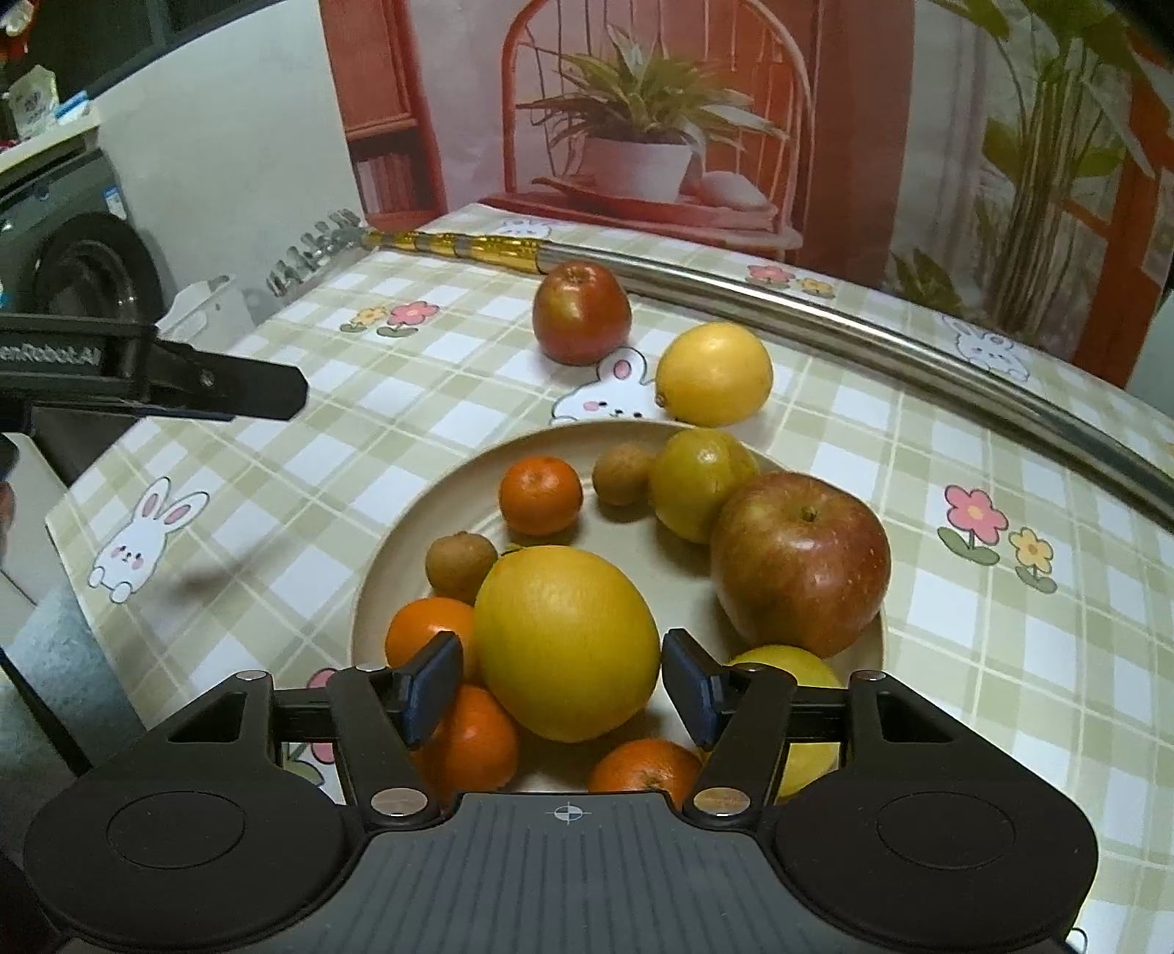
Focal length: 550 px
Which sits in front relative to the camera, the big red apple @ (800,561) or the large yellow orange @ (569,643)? The large yellow orange.
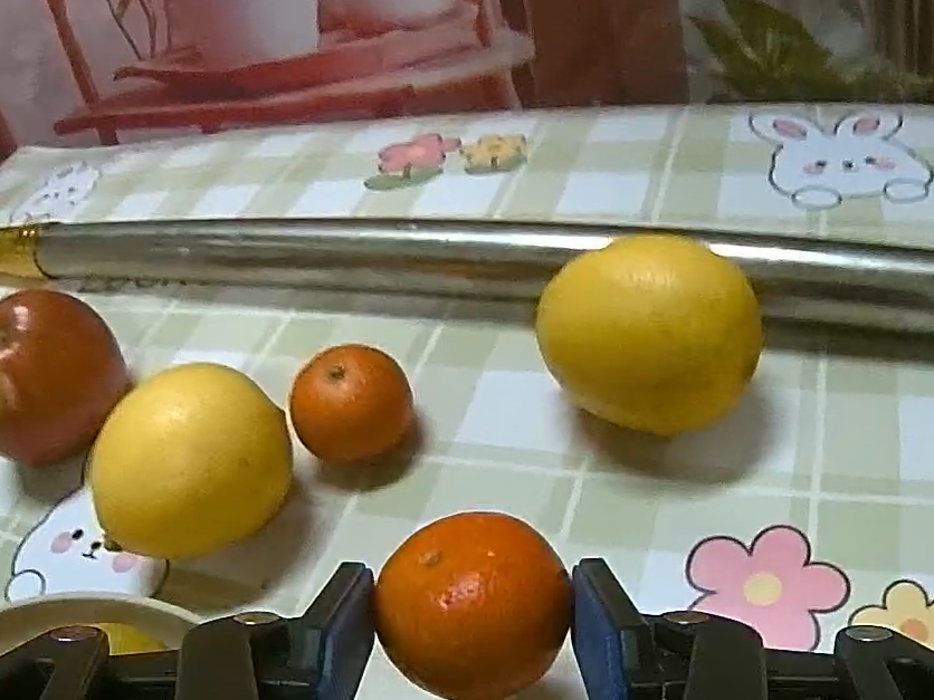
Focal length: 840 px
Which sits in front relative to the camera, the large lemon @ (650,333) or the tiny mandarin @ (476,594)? The tiny mandarin.
